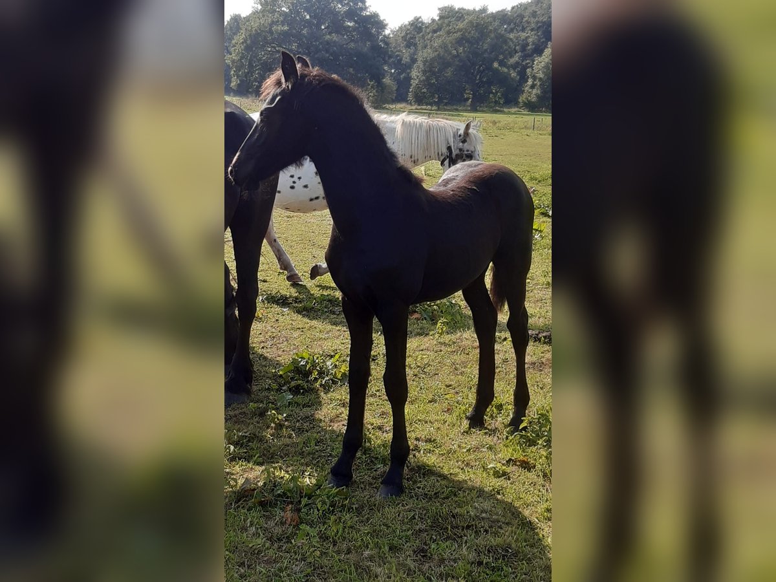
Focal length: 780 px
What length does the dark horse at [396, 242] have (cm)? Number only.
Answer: 129
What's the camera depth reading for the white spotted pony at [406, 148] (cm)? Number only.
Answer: 415
